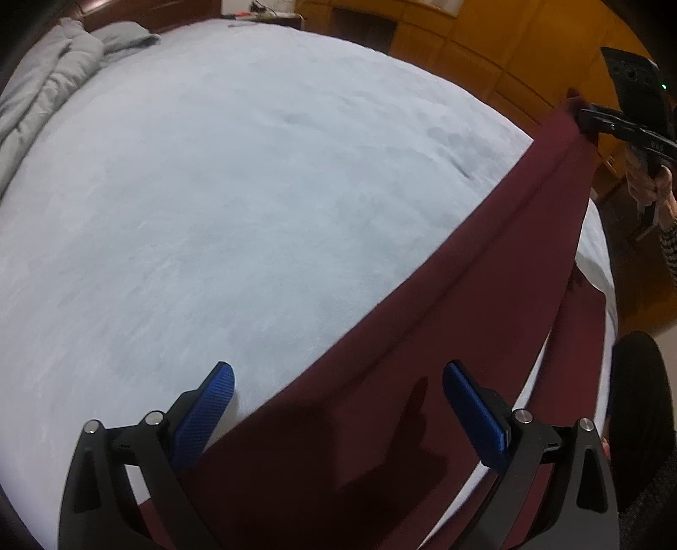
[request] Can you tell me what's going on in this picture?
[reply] Beside a bed with a pale, fuzzy cover, a person holds a handheld gripper that pinches one end of a dark red piece of fabric, seen from another gripper's camera.
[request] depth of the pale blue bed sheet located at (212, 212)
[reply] Approximately 21.0cm.
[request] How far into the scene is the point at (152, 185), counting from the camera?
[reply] Close to 21.2cm.
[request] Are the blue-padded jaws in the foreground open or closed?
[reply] Open
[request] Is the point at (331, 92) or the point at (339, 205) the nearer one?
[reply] The closer one is the point at (339, 205).
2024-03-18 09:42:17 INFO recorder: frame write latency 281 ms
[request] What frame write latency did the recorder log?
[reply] 281 ms
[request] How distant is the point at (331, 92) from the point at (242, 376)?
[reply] About 42.8cm, straight-line.
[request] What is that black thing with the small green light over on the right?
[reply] It's a handheld gripper that someone is holding.
